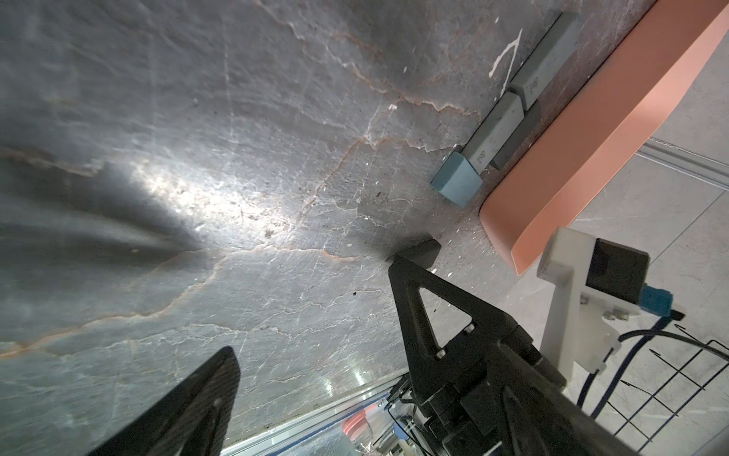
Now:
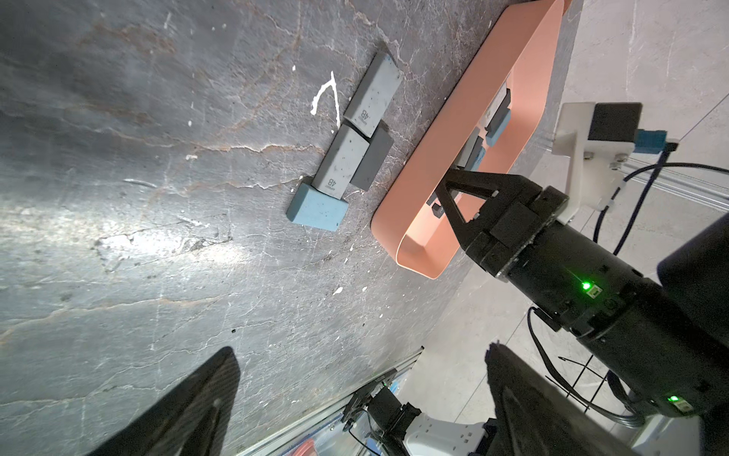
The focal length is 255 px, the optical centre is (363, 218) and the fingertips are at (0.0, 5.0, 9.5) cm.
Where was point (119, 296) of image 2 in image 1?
[299, 240]
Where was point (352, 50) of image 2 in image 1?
[545, 6]
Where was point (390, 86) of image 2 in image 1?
[565, 53]
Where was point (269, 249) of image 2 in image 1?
[406, 217]
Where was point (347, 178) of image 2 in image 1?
[493, 153]
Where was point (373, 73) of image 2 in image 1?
[557, 35]
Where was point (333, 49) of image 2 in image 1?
[533, 2]
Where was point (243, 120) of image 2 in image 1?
[441, 73]
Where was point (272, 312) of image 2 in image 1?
[384, 281]
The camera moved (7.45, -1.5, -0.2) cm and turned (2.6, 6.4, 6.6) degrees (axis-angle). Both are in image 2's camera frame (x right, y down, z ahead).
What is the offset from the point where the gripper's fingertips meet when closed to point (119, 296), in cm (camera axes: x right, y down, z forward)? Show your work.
In image 1: (299, 240)
Lens distortion: small
With the camera's turn undone = (299, 240) rotated by (-2.6, -6.4, -6.6) degrees = (271, 262)
Parallax in x = 271 − 119 = 152 px
Pixels from centre = 271 − 363 = -92 px
Depth = (focal length × move right − pixels from centre × move ahead) / parallax = (255 × 7.45 − (-92) × (-0.2)) / 152 = (1899.75 − 18.4) / 152 = 1881.35 / 152 = 12.4 cm
Right of the camera ≈ -11.9 cm
Down from the camera ≈ 3.6 cm
From the fingertips = (right, down, depth) − fingertips = (-11.9, 3.6, 12.4) − (0.0, 5.0, 9.5) = (-11.9, -1.4, 2.9) cm
Between the fingers? no
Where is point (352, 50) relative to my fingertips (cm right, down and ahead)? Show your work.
In image 1: (545, 6)
Lens distortion: small
With the camera's turn undone = (545, 6) rotated by (-2.6, -6.4, -6.6) degrees = (478, 21)
Parallax in x = 478 − 352 = 126 px
Pixels from centre = 478 − 363 = 115 px
Depth = (focal length × move right − pixels from centre × move ahead) / parallax = (255 × 7.45 − 115 × (-0.2)) / 126 = (1899.75 − (-23)) / 126 = 1922.75 / 126 = 15.3 cm
Right of the camera ≈ -0.6 cm
Down from the camera ≈ -9.4 cm
From the fingertips = (right, down, depth) − fingertips = (-0.6, -9.4, 15.3) − (0.0, 5.0, 9.5) = (-0.6, -14.4, 5.8) cm
Between the fingers? no
